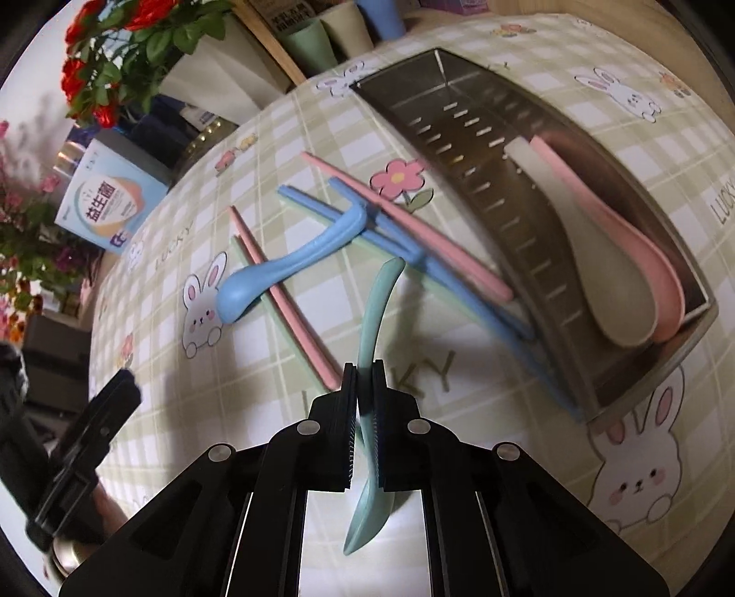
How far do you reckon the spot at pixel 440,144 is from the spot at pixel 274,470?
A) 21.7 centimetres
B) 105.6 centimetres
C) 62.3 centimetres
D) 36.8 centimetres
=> A) 21.7 centimetres
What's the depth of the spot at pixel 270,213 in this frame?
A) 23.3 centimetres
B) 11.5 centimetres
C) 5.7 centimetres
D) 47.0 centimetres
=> A) 23.3 centimetres
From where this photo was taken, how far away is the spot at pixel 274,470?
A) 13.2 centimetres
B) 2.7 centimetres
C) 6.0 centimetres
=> C) 6.0 centimetres
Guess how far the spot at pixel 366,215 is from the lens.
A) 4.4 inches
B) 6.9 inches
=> B) 6.9 inches
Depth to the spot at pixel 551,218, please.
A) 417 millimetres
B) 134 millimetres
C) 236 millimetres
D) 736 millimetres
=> B) 134 millimetres
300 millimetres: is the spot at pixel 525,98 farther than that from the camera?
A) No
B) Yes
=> A) No
